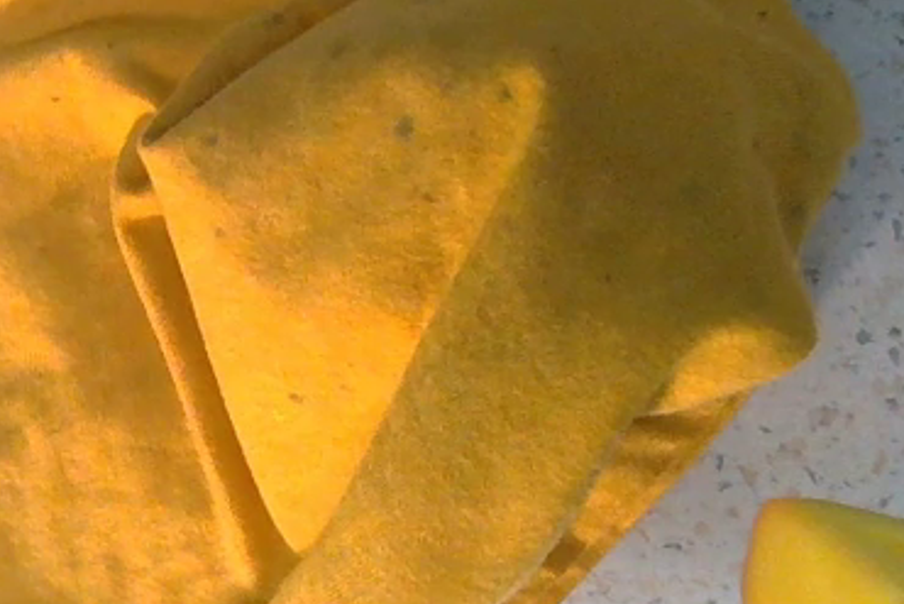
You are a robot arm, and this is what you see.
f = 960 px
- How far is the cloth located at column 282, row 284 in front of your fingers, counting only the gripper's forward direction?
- 6.3 cm
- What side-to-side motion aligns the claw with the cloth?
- left by 0.9 cm
